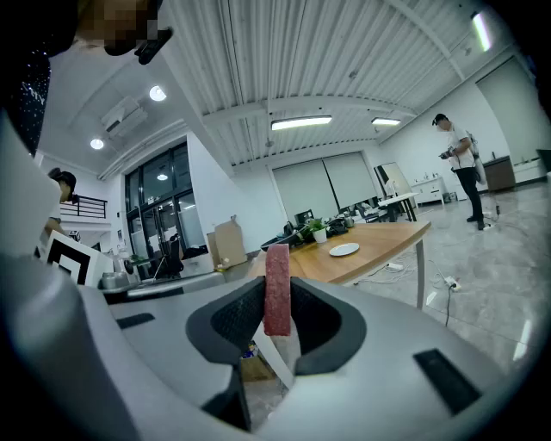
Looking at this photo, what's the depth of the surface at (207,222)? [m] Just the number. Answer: 3.58
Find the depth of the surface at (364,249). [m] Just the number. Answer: 0.55
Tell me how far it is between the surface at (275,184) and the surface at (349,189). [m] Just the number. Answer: 2.47
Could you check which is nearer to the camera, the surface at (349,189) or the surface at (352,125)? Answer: surface at (352,125)
